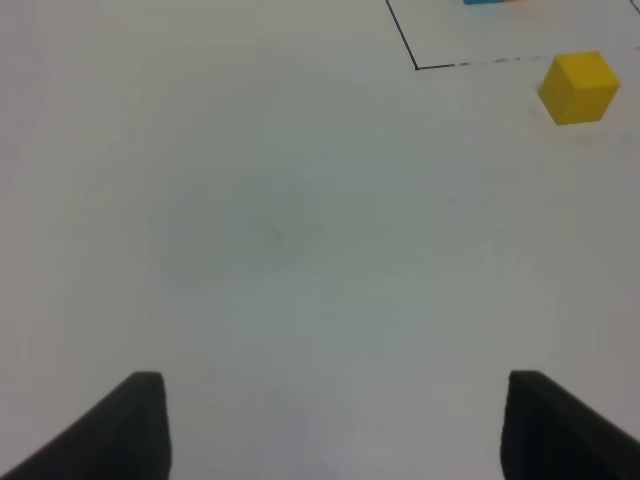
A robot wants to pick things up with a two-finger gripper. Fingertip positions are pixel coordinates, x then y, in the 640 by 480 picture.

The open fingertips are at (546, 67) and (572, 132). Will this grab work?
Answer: Yes

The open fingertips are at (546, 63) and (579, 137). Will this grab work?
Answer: Yes

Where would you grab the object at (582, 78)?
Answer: [[533, 69], [606, 131]]

